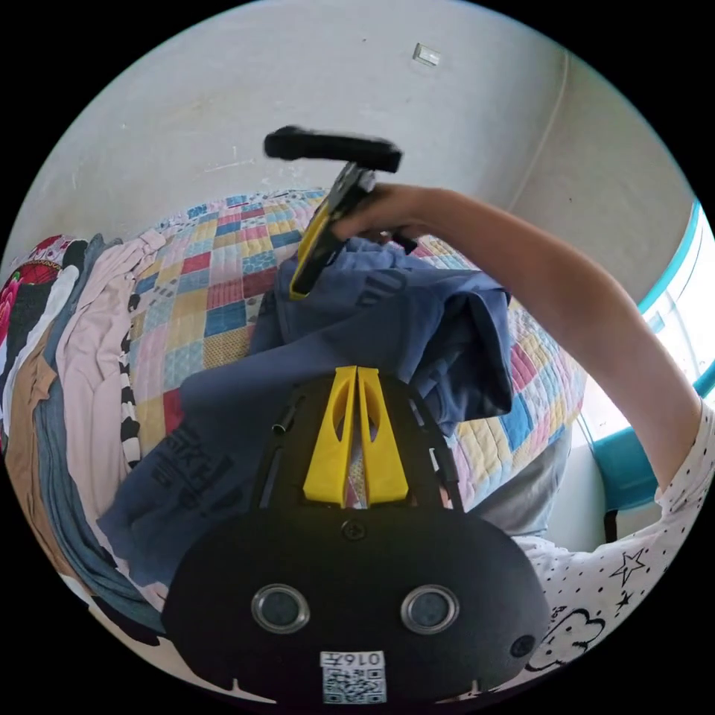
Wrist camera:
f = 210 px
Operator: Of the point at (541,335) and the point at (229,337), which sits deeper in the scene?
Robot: point at (541,335)
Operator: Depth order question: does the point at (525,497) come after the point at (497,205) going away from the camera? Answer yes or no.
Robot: No
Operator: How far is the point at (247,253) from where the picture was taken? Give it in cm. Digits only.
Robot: 38.0
